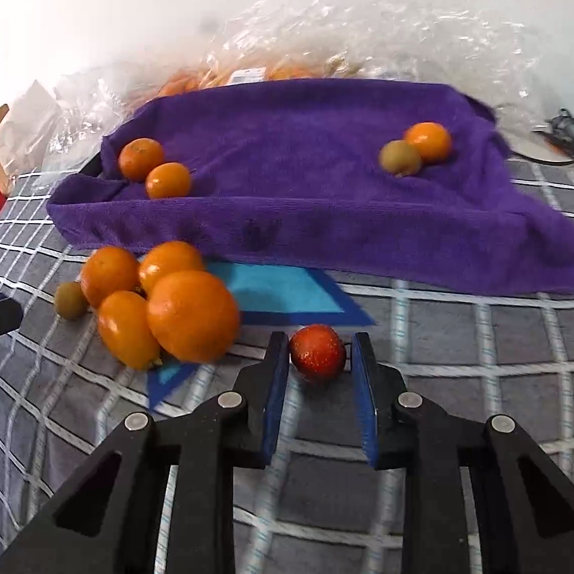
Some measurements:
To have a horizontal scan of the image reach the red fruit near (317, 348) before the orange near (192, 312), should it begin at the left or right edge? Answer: Right.
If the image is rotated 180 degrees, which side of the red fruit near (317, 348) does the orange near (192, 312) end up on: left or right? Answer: Right.
